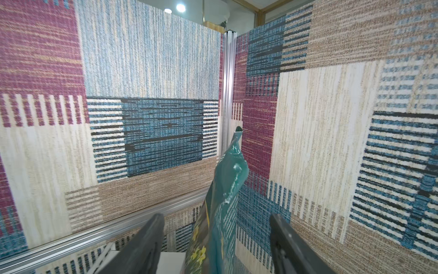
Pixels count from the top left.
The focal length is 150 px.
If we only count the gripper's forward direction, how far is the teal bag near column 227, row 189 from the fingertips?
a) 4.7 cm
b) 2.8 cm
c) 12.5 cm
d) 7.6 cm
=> b
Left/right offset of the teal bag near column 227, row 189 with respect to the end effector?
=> right 0.8 cm
